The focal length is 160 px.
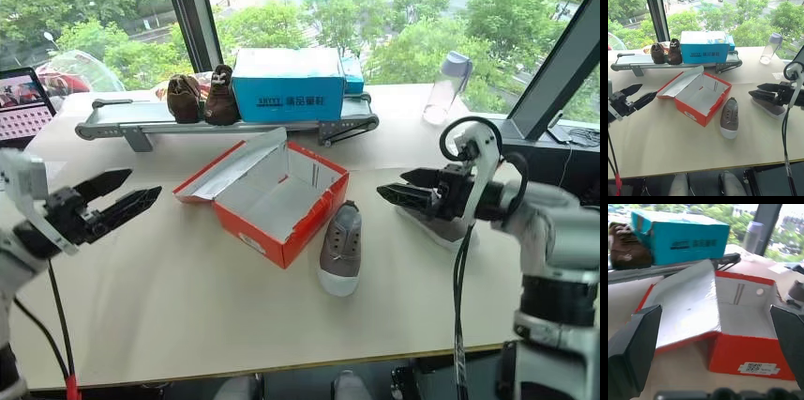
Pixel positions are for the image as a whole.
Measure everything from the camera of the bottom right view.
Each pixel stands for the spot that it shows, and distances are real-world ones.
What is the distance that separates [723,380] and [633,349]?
204 mm

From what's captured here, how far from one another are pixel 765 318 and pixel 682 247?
0.256 meters

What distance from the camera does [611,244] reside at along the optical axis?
344 mm

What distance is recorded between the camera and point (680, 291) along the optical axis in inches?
13.43

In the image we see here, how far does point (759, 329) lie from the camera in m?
0.339

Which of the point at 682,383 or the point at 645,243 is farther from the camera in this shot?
the point at 645,243

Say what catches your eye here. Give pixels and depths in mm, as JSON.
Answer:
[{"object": "small white label", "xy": [759, 368], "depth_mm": 244}]

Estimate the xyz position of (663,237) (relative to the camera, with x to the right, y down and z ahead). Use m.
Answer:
(-0.091, -0.138, 0.341)

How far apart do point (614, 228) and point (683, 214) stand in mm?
193

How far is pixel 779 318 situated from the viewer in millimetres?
95

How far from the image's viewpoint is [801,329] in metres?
0.074

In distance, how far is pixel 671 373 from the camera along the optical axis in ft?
0.760

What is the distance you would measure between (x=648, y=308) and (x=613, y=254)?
294 millimetres

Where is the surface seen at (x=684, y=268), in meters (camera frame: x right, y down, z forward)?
(-0.054, -0.083, 0.400)

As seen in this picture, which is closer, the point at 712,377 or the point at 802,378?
the point at 802,378

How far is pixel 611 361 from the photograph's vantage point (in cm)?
5.9

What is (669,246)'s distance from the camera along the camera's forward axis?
14.09 inches

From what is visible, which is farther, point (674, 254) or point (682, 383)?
point (674, 254)
